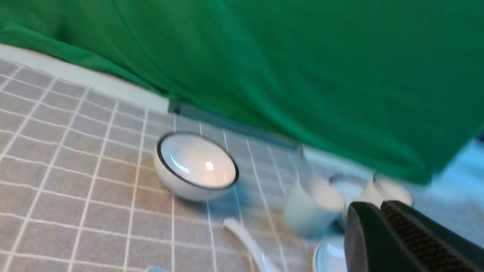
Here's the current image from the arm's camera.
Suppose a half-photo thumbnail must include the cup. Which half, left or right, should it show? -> right
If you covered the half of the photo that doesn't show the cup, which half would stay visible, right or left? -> right
